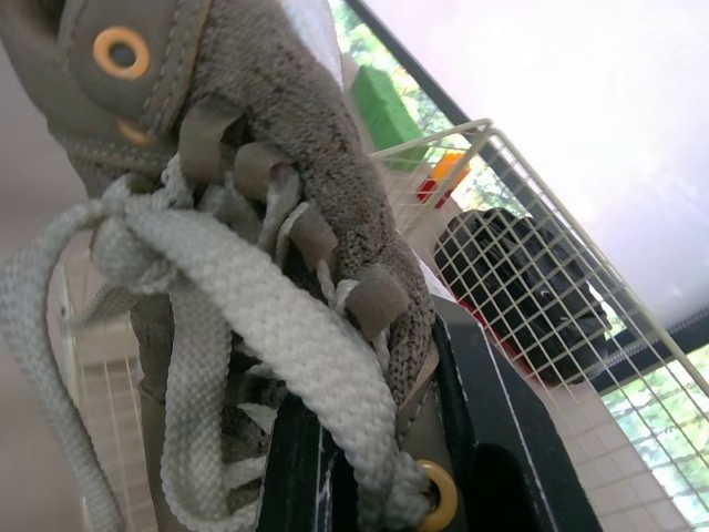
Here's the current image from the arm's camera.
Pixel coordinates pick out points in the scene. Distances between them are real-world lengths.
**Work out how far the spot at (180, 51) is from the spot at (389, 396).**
The distance is about 6.1 centimetres.

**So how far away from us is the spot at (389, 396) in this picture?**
The depth is 6.1 centimetres.

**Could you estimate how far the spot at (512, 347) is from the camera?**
46.7 centimetres, roughly.

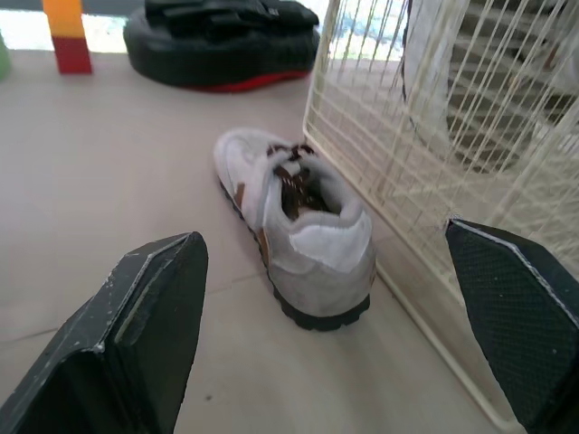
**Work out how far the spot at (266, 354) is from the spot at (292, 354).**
The distance is about 1.2 centimetres.

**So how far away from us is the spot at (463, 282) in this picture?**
The depth is 9.2 centimetres.

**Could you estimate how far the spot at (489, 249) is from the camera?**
8.1 centimetres, roughly.

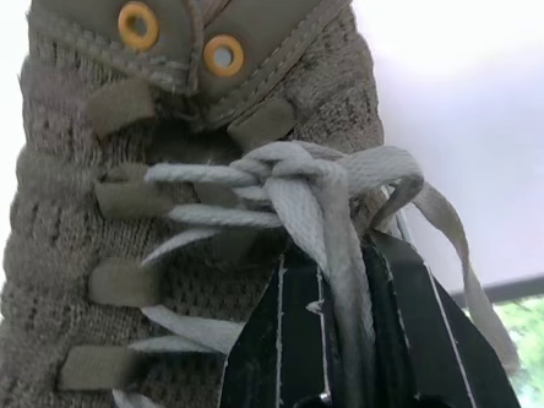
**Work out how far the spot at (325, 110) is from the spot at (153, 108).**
The distance is about 3.7 centimetres.

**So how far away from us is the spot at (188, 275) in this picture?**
The depth is 10.5 centimetres.

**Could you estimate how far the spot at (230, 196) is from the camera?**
9.1 centimetres, roughly.

